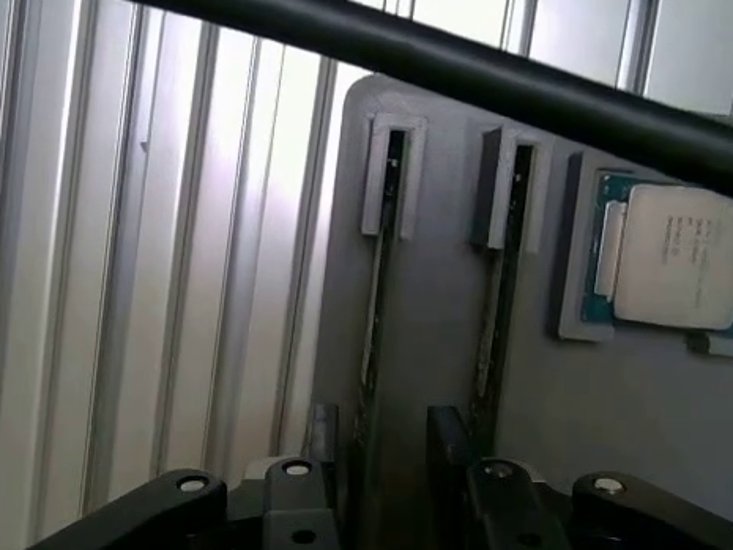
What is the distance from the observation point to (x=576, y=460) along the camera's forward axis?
0.209 meters

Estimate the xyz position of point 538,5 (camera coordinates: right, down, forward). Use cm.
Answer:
(5.6, -8.7, 19.9)

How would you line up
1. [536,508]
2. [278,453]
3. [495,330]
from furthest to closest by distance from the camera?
[278,453] → [495,330] → [536,508]

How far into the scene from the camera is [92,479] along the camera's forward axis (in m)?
0.210

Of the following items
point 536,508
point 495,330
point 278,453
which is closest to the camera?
point 536,508

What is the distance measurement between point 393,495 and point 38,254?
0.142 meters

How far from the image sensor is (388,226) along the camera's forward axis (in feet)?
0.590

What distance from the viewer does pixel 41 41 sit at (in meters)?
0.193

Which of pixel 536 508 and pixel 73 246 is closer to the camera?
pixel 536 508

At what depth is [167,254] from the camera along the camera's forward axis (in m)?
0.203

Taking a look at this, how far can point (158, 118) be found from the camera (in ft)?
0.651

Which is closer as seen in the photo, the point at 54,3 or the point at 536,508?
the point at 536,508

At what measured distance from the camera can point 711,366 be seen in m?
0.208

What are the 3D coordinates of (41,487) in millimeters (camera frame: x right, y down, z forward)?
(-112, 73, 209)

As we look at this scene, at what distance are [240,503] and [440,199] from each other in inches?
4.73

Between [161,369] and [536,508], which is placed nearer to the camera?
[536,508]

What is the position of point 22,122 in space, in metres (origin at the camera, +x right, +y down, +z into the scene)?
(-0.114, -0.051, 0.197)

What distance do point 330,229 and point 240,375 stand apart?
5.9 centimetres

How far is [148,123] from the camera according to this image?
0.652ft

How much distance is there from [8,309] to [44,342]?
1.6 cm

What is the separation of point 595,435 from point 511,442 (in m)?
0.028

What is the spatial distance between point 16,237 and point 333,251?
0.348 ft

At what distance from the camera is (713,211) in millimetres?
189
